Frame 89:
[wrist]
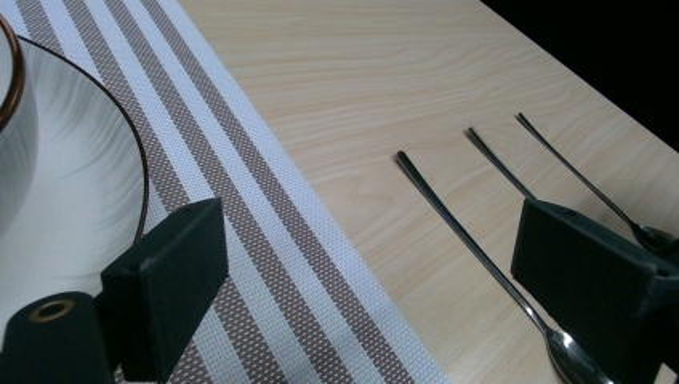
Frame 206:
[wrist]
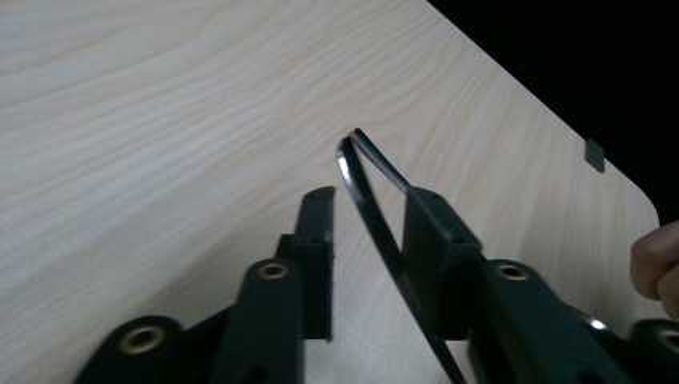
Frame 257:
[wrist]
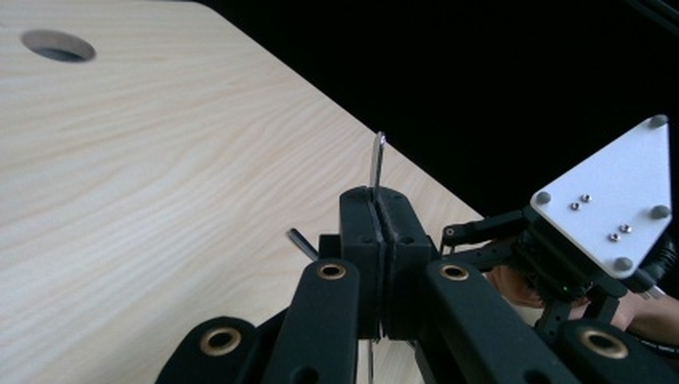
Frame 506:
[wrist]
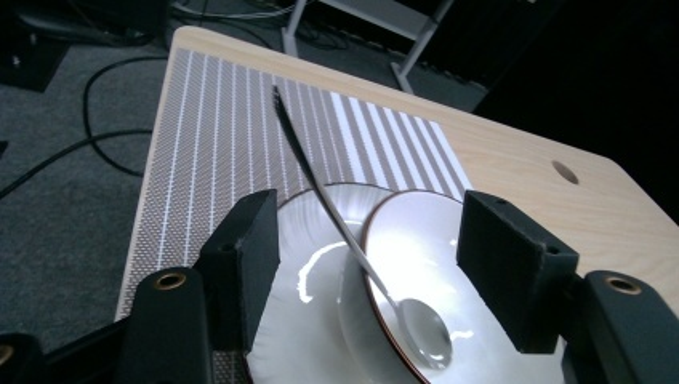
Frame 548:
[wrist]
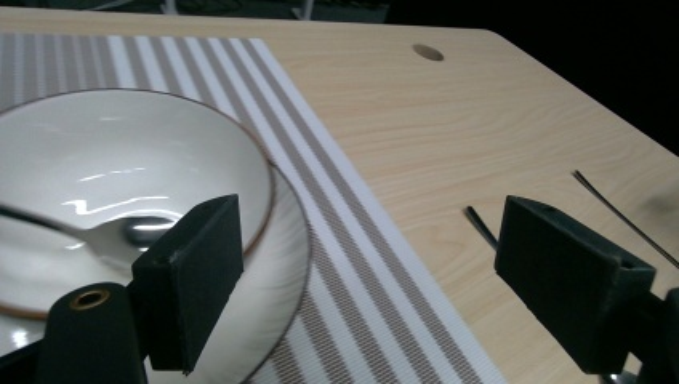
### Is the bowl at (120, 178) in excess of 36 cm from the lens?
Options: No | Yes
No

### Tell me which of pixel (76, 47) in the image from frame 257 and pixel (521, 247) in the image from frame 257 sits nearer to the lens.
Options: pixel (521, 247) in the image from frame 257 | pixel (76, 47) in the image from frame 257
pixel (521, 247) in the image from frame 257

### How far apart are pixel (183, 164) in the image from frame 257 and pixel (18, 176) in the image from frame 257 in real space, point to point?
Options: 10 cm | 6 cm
10 cm

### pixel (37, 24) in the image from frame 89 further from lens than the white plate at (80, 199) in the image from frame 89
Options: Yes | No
Yes

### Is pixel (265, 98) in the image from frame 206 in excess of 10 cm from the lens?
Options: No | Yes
Yes

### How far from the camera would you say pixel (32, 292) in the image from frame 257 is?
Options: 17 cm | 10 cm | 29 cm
17 cm

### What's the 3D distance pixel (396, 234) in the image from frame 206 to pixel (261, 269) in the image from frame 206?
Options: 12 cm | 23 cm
12 cm

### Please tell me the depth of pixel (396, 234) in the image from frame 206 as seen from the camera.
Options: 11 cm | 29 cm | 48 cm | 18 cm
18 cm

